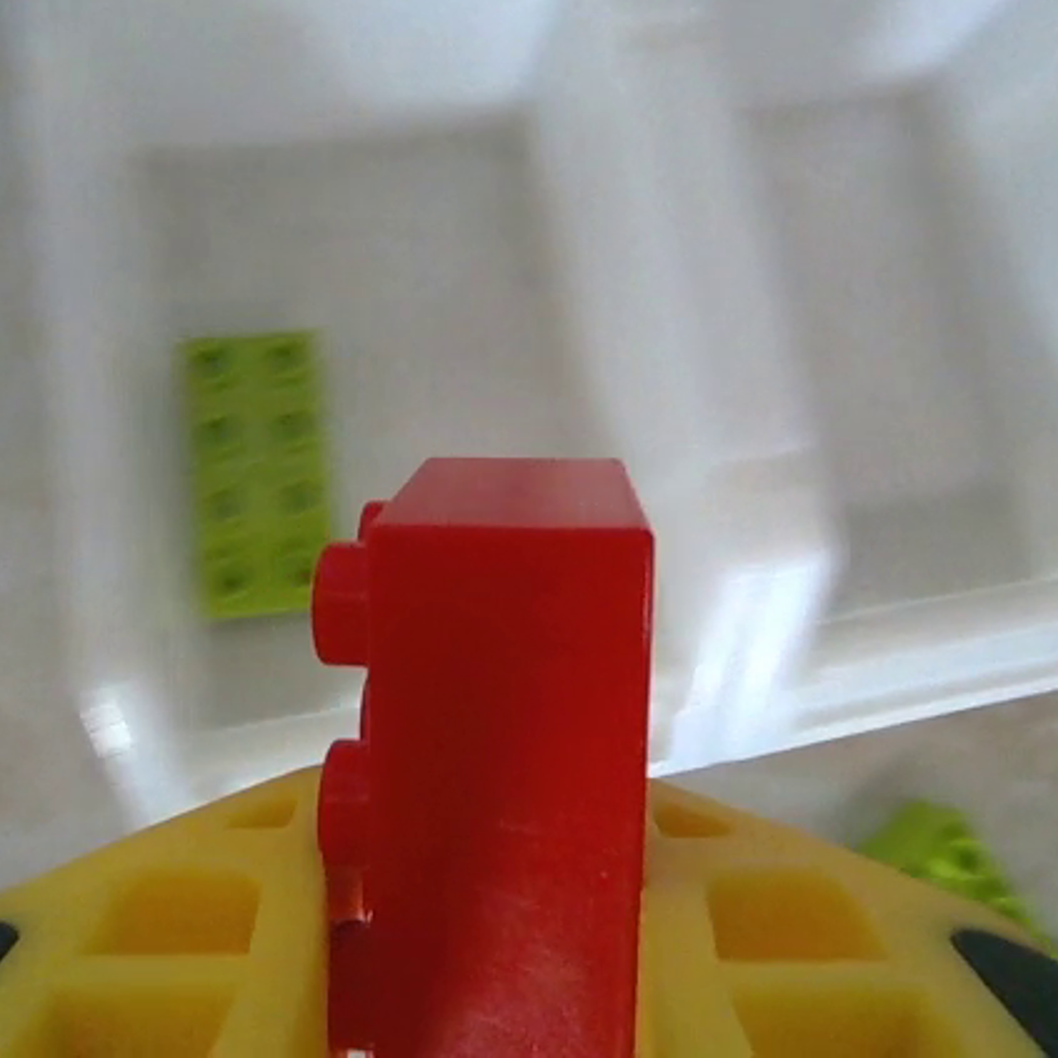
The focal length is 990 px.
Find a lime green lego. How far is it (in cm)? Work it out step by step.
Position in the image: (253, 406)
Edges: (248, 335), (268, 614)
Apparent span = √((268 − 248)² + (614 − 335)²) = 280 px
Actual span ≈ 6.3 cm
Depth = focal length × actual span / apparent span = 990 × 6.3 / 280 = 22.3 cm
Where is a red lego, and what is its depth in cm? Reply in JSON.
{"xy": [481, 819], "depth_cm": 7.0}
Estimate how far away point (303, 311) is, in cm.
25.0
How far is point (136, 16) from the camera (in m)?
0.191
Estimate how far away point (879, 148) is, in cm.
28.4
